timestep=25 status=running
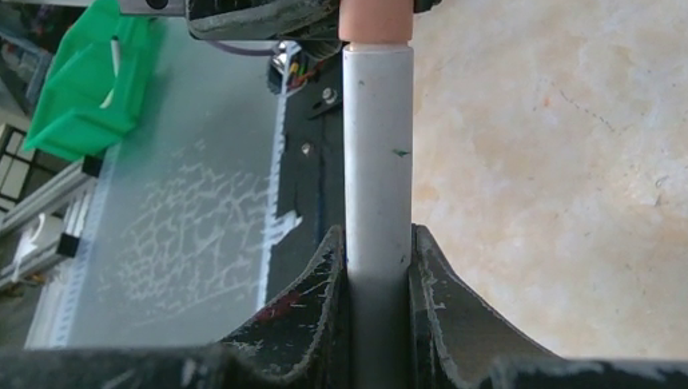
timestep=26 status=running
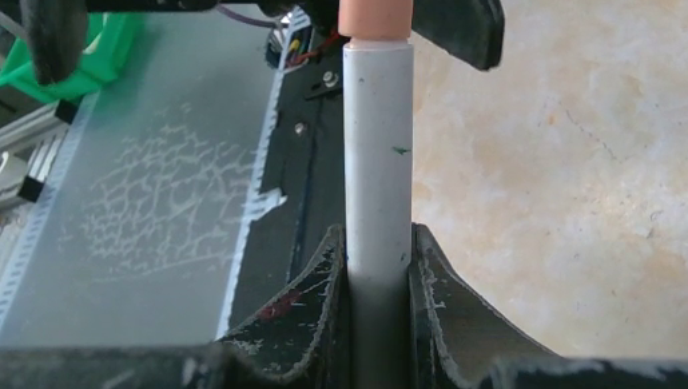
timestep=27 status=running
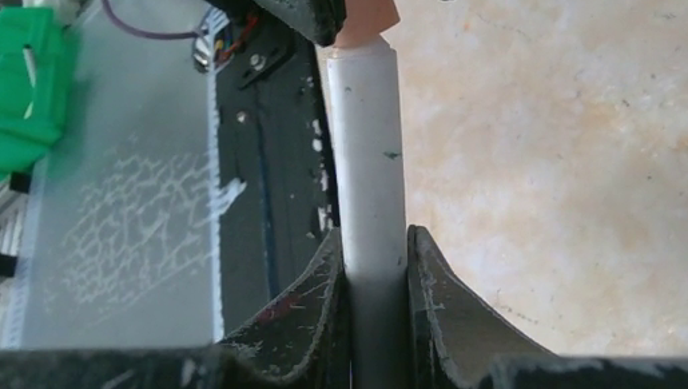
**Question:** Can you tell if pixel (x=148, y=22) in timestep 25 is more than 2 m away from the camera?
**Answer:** nope

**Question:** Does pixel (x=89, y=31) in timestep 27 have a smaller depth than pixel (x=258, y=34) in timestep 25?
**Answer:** nope

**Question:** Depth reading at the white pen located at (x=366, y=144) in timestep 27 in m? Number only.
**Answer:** 0.105

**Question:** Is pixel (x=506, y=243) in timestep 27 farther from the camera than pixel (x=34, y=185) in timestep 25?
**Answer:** nope

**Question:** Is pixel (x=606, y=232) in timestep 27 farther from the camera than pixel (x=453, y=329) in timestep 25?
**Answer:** yep

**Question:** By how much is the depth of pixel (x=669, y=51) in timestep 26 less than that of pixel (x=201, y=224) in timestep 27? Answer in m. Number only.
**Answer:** 0.177

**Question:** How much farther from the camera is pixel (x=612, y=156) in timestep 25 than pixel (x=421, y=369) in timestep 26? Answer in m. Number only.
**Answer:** 0.219

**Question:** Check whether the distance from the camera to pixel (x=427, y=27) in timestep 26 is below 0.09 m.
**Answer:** nope

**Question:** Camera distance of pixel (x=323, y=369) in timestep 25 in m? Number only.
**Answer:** 0.065

